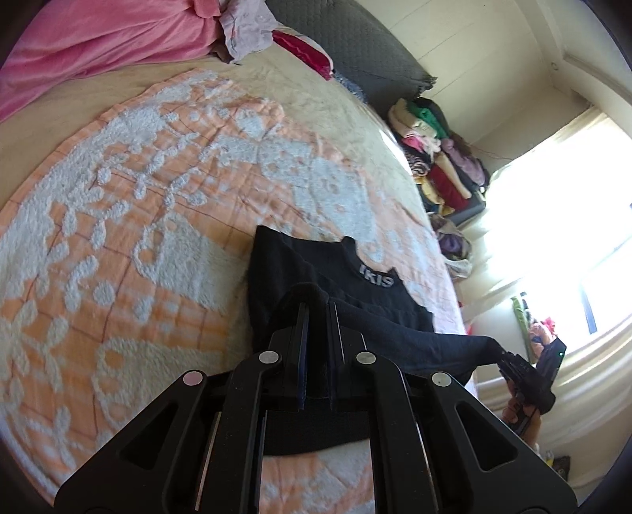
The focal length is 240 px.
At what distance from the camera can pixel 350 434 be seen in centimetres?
20.8

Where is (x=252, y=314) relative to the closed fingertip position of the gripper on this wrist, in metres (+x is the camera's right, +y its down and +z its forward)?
(-0.056, 0.021, 0.077)

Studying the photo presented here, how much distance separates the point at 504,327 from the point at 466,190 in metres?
1.142

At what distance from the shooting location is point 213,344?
0.592ft

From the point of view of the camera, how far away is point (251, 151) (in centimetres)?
34.4

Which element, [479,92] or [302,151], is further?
[479,92]

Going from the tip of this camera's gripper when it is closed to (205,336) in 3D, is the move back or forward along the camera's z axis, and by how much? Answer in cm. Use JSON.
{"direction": "forward", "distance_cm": 4.9}

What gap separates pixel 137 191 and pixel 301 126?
1.437 ft

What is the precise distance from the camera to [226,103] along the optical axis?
1.156ft

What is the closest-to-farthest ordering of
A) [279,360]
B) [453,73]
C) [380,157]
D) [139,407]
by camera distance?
1. [279,360]
2. [139,407]
3. [380,157]
4. [453,73]

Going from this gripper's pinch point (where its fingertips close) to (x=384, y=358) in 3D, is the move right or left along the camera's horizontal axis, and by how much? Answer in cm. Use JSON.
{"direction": "right", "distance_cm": 2.4}

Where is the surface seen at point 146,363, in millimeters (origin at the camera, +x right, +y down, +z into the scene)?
(-124, 82, 133)

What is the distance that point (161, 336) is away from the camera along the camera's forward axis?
15.3 centimetres

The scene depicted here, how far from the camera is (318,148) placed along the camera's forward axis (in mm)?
512

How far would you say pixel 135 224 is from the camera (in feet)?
0.571

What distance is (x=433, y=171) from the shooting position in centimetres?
161.5

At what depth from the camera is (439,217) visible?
5.578 feet

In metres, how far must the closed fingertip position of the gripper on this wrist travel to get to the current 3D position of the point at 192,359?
0.113

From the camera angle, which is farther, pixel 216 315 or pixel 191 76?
pixel 191 76

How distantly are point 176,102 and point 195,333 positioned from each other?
32.7cm

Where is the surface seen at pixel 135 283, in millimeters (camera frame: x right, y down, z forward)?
(-145, 25, 156)

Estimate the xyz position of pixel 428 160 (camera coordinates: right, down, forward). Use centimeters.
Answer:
(82.8, -67.4, 155.6)

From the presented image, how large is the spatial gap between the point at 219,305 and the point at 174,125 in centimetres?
24.6

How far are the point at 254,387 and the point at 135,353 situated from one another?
5.42 inches

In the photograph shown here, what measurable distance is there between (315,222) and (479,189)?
2.066 metres

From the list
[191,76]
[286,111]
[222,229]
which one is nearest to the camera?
[222,229]

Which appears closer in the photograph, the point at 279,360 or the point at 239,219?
the point at 279,360
